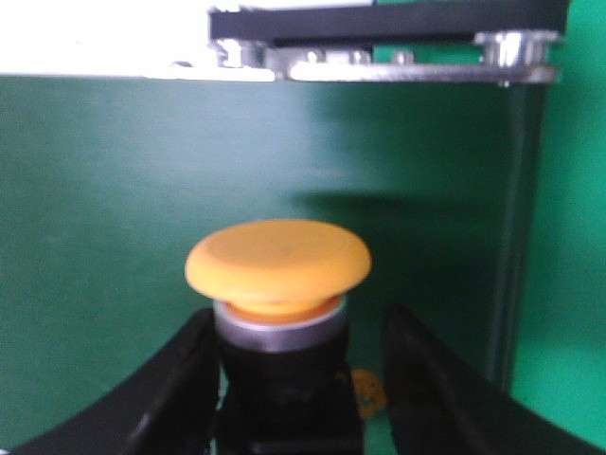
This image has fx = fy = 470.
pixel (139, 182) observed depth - 0.163 meters
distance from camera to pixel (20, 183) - 0.169 meters
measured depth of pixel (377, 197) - 0.152 meters
